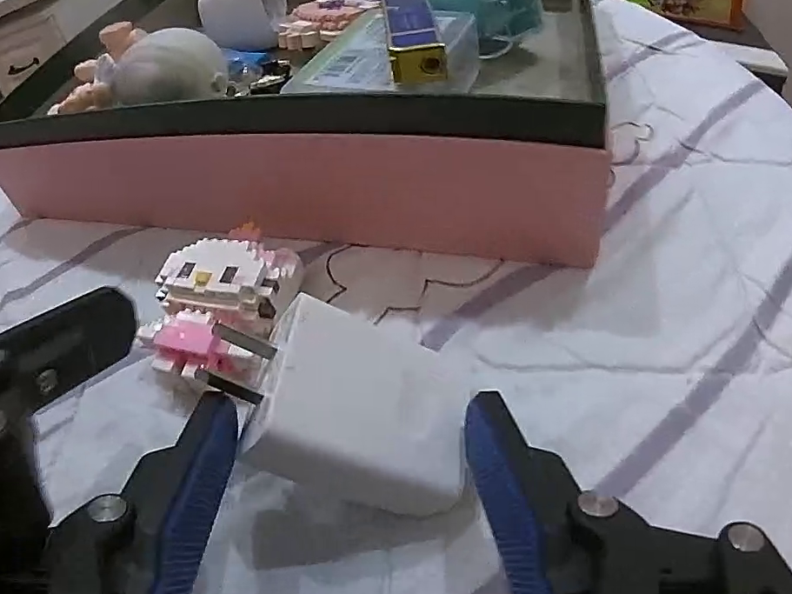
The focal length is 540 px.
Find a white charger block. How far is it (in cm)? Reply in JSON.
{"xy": [357, 414], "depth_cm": 10.6}
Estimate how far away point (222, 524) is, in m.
0.126
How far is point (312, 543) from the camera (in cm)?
11.9
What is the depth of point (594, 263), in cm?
15.6
